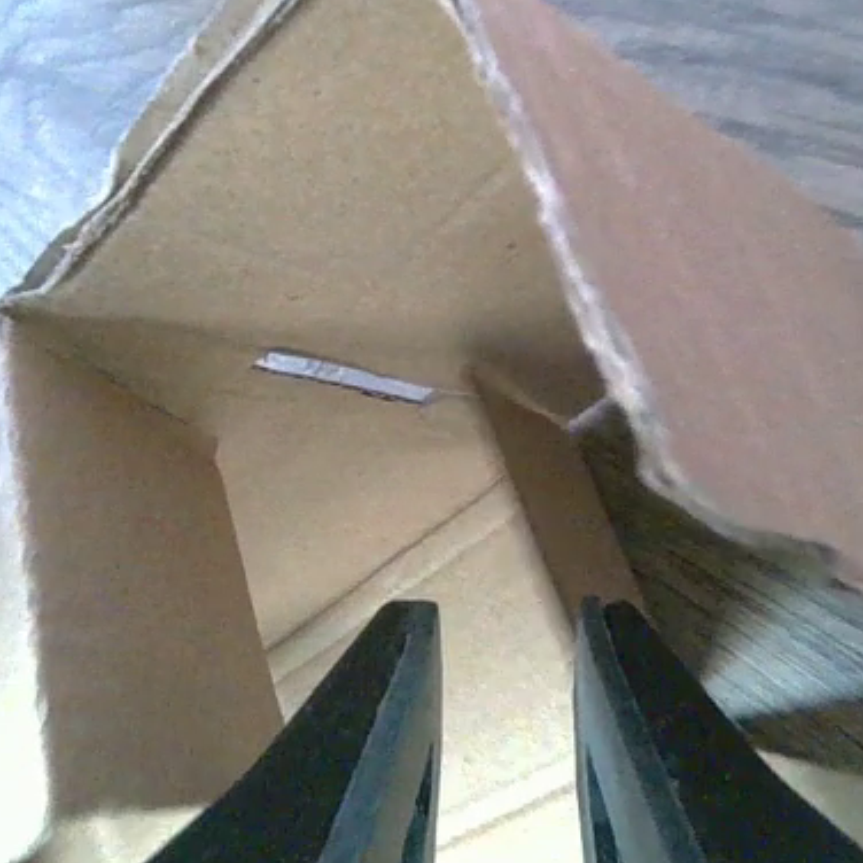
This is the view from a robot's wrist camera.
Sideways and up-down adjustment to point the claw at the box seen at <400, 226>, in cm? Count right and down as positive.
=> -1.2, -4.1
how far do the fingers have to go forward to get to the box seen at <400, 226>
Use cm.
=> 2.1
